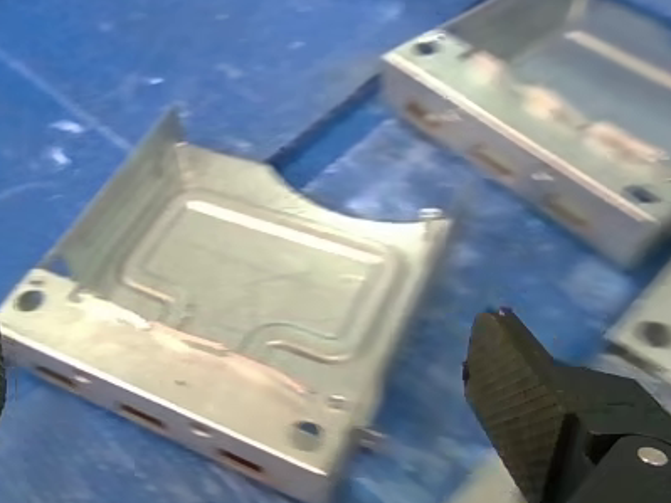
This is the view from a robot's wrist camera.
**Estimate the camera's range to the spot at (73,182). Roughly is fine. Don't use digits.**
Eleven inches

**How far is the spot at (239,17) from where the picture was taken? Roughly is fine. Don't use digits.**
Thirteen inches

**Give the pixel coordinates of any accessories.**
(224,338)

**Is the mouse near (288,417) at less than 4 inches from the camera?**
No mouse visible

